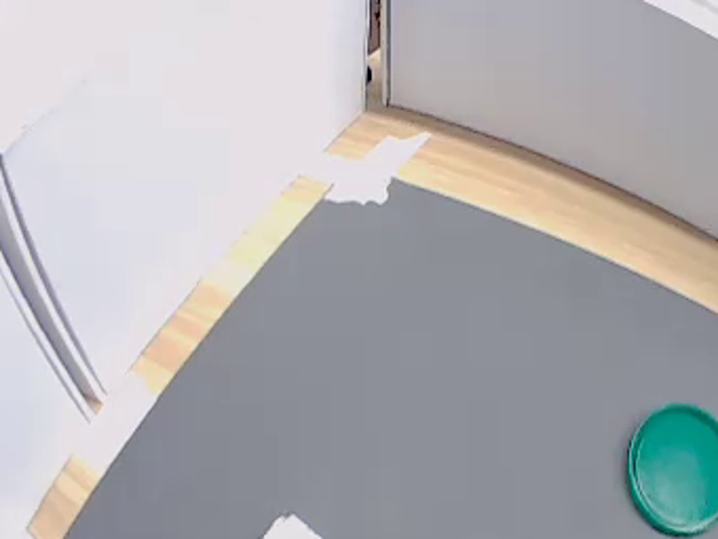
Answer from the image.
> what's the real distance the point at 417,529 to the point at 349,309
Approx. 14.8 centimetres.
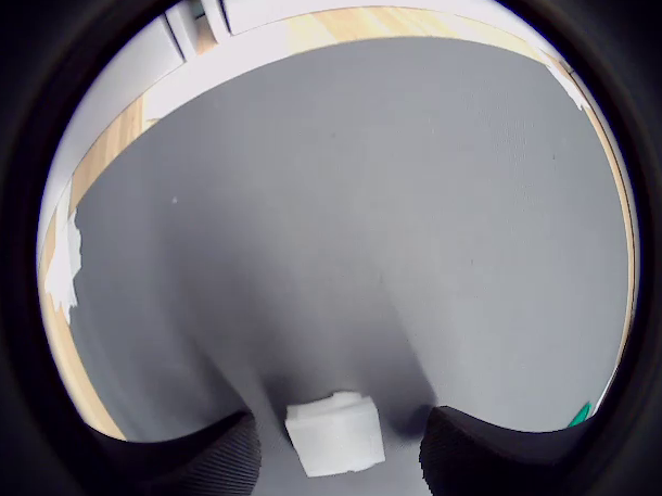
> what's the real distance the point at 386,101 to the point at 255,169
Approx. 4.5 centimetres.
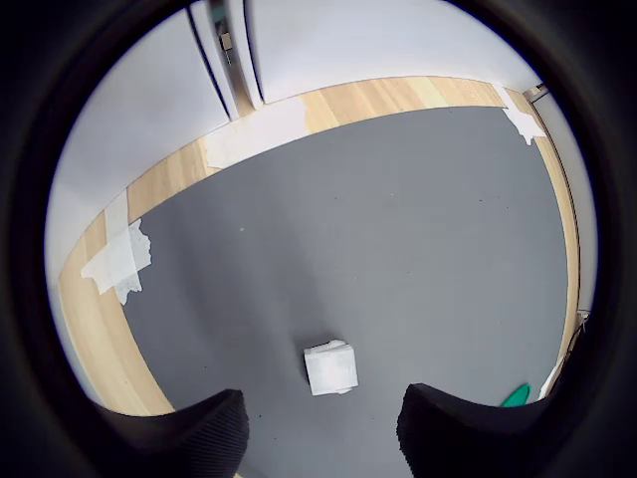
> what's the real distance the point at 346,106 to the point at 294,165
Approx. 5.2 centimetres.
